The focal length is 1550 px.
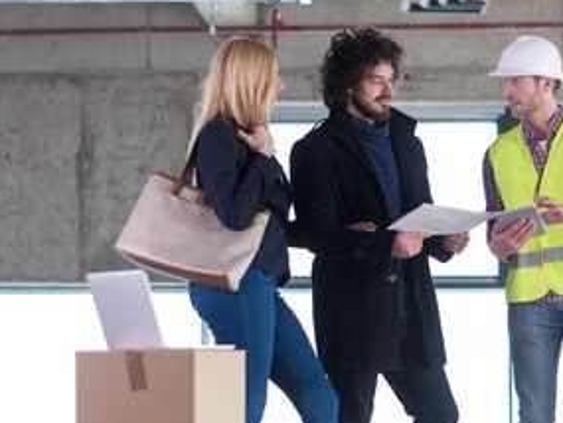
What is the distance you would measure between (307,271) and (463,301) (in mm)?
1086

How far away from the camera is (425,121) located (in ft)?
35.1

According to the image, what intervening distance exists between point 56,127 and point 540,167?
22.3 ft

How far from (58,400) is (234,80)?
7.25m

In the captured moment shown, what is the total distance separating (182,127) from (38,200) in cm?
111

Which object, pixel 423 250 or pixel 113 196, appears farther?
pixel 113 196

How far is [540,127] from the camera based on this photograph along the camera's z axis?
437 cm

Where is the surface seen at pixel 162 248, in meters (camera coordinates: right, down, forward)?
(-0.28, 0.09, 3.65)

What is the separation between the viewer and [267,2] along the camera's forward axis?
10.2m

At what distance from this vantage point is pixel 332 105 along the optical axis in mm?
4315

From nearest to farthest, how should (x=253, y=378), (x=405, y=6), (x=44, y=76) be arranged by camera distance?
(x=253, y=378) < (x=405, y=6) < (x=44, y=76)

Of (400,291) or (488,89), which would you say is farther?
(488,89)

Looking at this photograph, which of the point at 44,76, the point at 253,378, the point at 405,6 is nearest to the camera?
the point at 253,378

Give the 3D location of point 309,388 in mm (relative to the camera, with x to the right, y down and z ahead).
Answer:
(69, 443, 3861)

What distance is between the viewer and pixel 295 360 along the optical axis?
385cm

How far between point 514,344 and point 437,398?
27 cm

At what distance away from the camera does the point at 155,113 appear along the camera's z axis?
34.9ft

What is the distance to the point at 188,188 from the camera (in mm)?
3712

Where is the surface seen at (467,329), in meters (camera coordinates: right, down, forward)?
(1.27, 0.80, 10.51)

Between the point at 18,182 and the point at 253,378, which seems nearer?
the point at 253,378

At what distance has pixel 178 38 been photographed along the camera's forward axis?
10702 mm

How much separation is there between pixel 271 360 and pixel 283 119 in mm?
7029

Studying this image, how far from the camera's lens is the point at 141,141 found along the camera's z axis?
1063 centimetres
